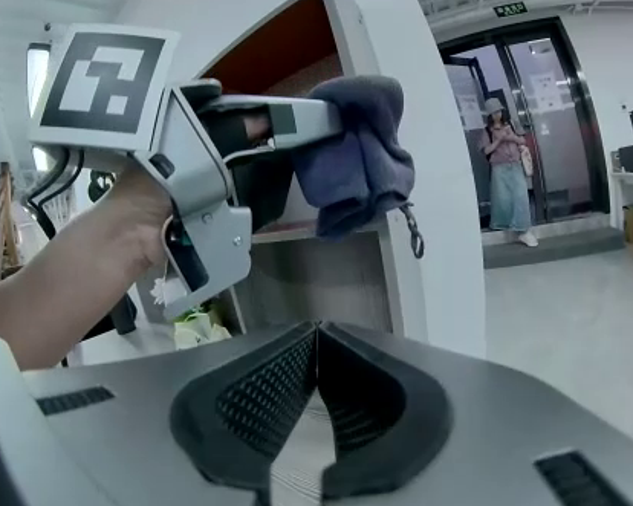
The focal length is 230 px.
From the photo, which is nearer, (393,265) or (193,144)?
(193,144)

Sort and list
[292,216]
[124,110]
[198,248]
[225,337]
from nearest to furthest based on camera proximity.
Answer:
[124,110] < [198,248] < [292,216] < [225,337]

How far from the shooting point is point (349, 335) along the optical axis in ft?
0.32

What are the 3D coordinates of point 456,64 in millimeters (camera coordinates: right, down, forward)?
(1677, -2153, 1897)

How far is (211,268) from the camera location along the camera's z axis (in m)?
0.13

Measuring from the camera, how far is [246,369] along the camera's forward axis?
0.07 meters

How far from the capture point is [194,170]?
95 millimetres

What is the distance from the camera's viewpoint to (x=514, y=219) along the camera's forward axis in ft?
6.97

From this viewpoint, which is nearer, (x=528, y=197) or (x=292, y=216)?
(x=292, y=216)

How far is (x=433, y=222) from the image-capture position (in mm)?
296

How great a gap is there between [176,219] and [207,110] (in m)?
0.06

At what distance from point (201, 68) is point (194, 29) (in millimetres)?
162

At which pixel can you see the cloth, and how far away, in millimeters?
[357,158], 169 millimeters

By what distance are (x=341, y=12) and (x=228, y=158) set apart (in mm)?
212

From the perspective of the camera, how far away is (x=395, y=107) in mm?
143

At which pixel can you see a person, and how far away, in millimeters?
(506,171), 2027 millimeters

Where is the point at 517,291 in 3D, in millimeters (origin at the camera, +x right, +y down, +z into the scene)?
(1651, 381, 1570)

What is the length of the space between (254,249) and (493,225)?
2876 mm

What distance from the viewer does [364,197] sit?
0.17 metres
